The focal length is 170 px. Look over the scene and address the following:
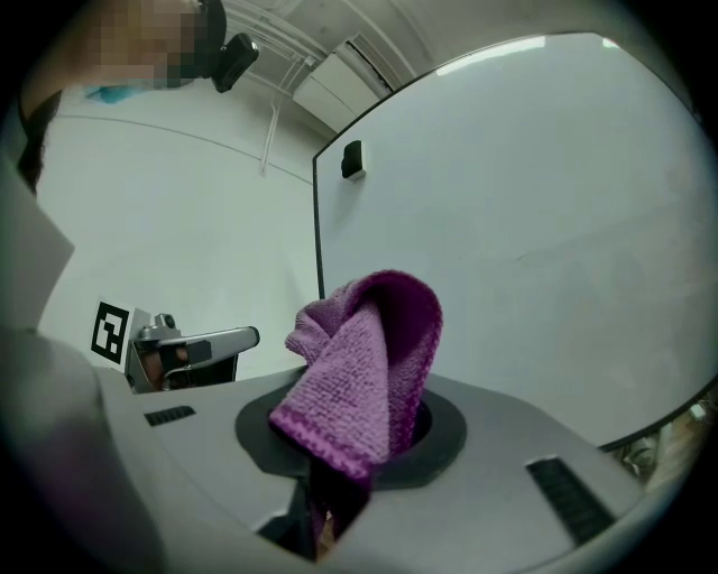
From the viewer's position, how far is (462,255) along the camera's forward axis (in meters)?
0.228

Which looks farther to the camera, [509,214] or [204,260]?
[204,260]

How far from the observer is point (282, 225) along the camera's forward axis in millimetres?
888

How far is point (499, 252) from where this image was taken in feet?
0.638

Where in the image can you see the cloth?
[370, 358]

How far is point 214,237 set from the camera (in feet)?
1.966

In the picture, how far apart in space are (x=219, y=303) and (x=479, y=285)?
81.2cm

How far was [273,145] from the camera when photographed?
0.963m

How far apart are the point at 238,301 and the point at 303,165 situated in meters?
1.137

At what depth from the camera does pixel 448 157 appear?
0.248 meters

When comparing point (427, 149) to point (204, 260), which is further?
point (204, 260)

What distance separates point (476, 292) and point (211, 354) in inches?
12.92

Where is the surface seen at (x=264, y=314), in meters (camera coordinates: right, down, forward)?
(-0.420, 0.148, 0.696)

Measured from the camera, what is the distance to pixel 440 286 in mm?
246

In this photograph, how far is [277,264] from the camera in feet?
2.662

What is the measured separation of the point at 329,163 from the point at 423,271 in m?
0.474

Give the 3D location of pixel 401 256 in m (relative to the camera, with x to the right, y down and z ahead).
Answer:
(0.077, -0.045, 0.296)

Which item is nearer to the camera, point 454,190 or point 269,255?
point 454,190
